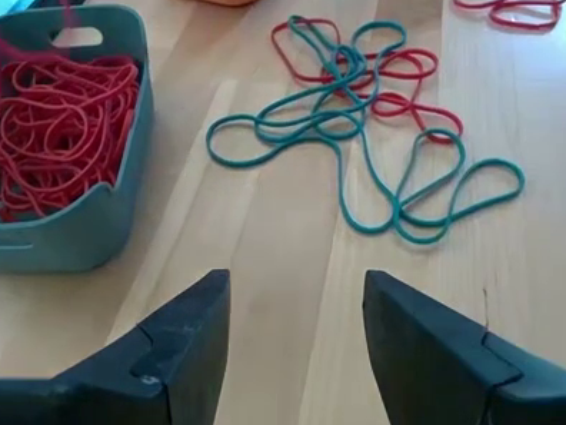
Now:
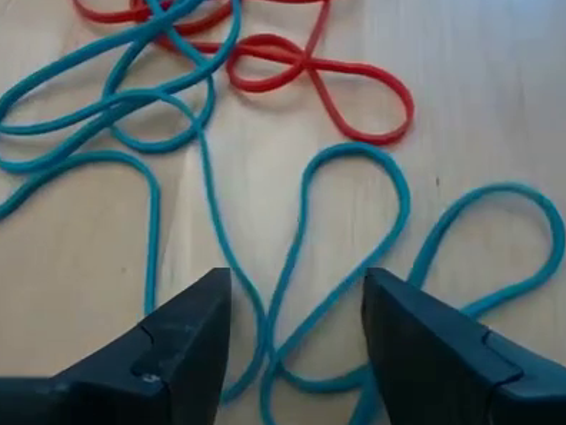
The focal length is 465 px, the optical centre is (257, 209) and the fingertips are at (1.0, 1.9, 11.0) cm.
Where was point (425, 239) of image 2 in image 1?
[462, 176]
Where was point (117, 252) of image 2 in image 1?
[322, 177]
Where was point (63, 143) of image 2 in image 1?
[293, 132]
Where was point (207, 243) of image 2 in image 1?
[365, 175]
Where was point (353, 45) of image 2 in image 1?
[433, 100]
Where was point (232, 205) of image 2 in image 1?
[376, 161]
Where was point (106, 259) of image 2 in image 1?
[317, 179]
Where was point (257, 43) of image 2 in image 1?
[386, 95]
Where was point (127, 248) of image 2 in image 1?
[327, 175]
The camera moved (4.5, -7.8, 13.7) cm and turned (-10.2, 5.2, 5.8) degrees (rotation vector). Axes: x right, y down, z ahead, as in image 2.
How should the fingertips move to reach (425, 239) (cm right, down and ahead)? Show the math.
Same point in image 1: (462, 176)
Lens distortion: small
Corrected for the turn = (462, 176) rotated by (10.2, -5.2, -5.8) degrees = (411, 75)
Shift in y = 75 − 239 = -164 px
Pixels from centre = 75 − 209 = -134 px
Depth = (focal length × move down − pixels from centre × move ahead) ÷ shift = (465 × (-7.8) − (-134) × 13.7) ÷ (-164) = (-3627 − (-1835.8)) ÷ (-164) = -1791.2 ÷ (-164) = 10.9 cm
Right of the camera = (x − centre x) × depth ÷ focal length = (425 − 257) × 10.9 ÷ 465 = 3.9 cm
Down from the camera = (y − centre y) × depth ÷ focal length = (239 − 209) × 10.9 ÷ 465 = 0.7 cm
Offset = (right, down, depth) − fingertips = (3.9, 0.7, 10.9) − (1.0, 1.9, 11.0) = (2.9, -1.2, -0.1) cm
Between the fingers? maybe
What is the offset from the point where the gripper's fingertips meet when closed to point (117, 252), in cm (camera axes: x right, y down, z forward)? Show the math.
Same point in image 1: (322, 177)
Lens distortion: small
Corrected for the turn = (322, 177) rotated by (10.2, -5.2, -5.8) degrees = (273, 88)
Shift in y = 88 − 252 = -164 px
Pixels from centre = 88 − 209 = -121 px
Depth = (focal length × move down − pixels from centre × move ahead) ÷ shift = (465 × (-7.8) − (-121) × 13.7) ÷ (-164) = (-3627 − (-1657.7)) ÷ (-164) = -1969.3 ÷ (-164) = 12.0 cm
Right of the camera = (x − centre x) × depth ÷ focal length = (117 − 257) × 12.0 ÷ 465 = -3.6 cm
Down from the camera = (y − centre y) × depth ÷ focal length = (252 − 209) × 12.0 ÷ 465 = 1.1 cm
Offset = (right, down, depth) − fingertips = (-3.6, 1.1, 12.0) − (1.0, 1.9, 11.0) = (-4.6, -0.8, 1.0) cm
Between the fingers? maybe
